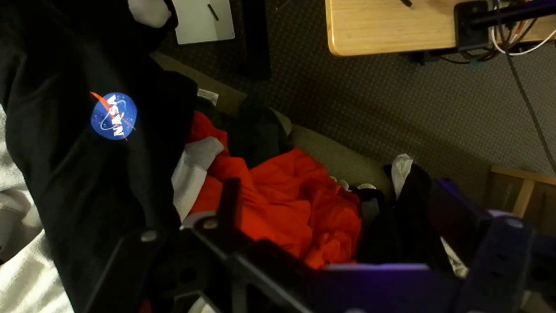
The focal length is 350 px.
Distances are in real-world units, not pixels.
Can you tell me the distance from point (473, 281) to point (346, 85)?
4.556 ft

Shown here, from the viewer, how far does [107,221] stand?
16.23 inches

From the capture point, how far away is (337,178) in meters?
0.888

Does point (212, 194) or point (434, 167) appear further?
point (434, 167)

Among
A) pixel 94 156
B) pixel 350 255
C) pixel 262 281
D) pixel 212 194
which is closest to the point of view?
pixel 262 281

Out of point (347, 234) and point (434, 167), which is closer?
point (347, 234)

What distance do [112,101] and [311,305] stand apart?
44.6 centimetres

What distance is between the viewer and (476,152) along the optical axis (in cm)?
172.2

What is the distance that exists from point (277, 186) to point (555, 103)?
74.34 inches

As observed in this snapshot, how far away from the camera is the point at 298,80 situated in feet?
4.373

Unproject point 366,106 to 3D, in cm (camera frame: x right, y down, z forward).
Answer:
(37.2, -20.9, 146.4)

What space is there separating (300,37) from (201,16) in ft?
1.223

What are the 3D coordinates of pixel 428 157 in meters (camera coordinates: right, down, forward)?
(0.699, 0.007, 1.624)

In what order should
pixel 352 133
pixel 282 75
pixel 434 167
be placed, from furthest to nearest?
pixel 434 167 → pixel 352 133 → pixel 282 75

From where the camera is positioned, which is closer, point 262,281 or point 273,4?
point 262,281

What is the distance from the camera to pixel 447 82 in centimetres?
158.7

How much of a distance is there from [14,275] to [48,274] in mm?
33

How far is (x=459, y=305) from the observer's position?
0.074 m

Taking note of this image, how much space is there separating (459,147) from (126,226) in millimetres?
1645

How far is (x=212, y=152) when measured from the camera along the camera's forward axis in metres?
0.546

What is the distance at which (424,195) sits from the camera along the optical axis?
944mm

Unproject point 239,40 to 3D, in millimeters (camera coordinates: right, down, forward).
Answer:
(-137, -412, 1231)

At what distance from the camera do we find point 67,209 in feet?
1.304
